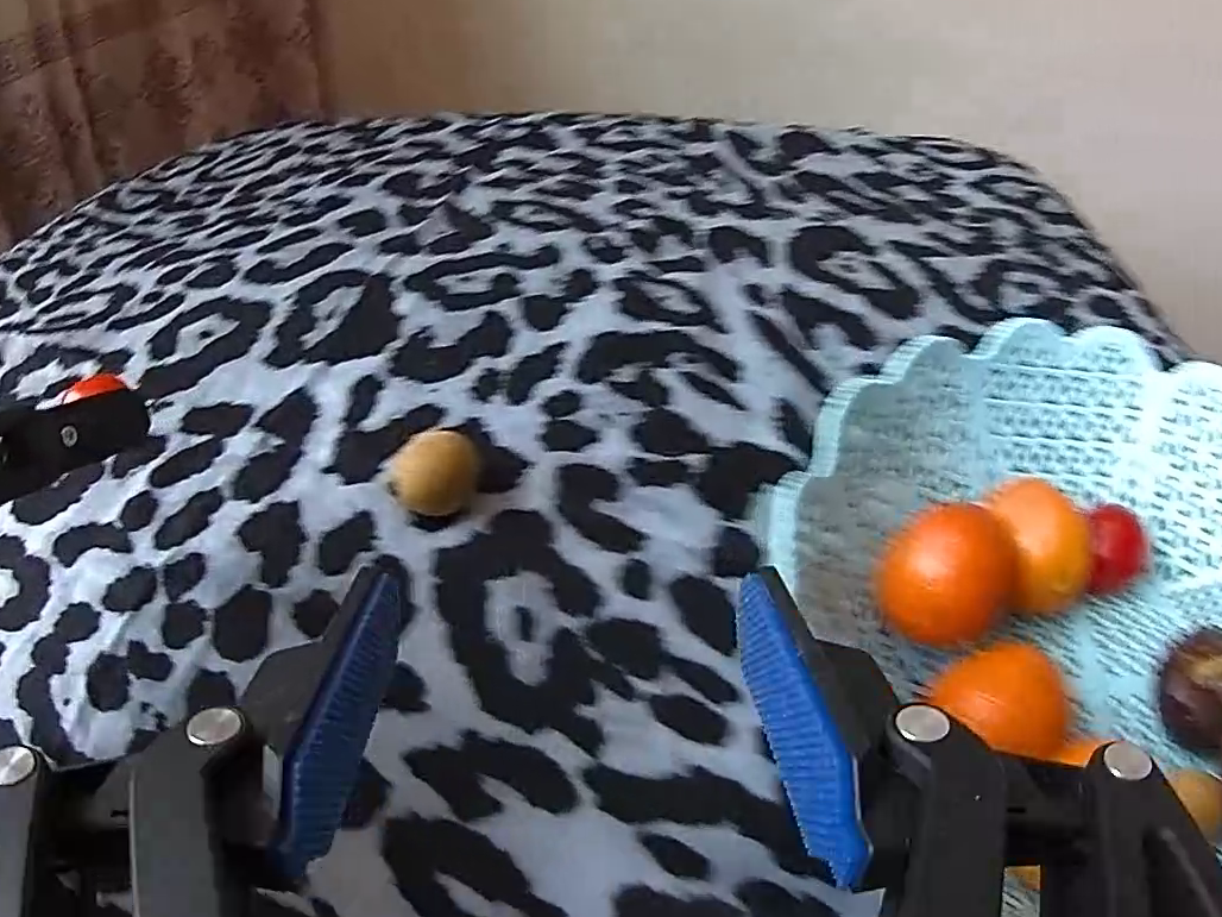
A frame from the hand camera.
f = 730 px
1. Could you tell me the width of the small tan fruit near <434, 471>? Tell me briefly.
Close to 1.2 inches.
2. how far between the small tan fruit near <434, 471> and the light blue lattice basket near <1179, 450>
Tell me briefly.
Roughly 10.3 inches.
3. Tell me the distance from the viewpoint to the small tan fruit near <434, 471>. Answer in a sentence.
I'd say 9.2 inches.
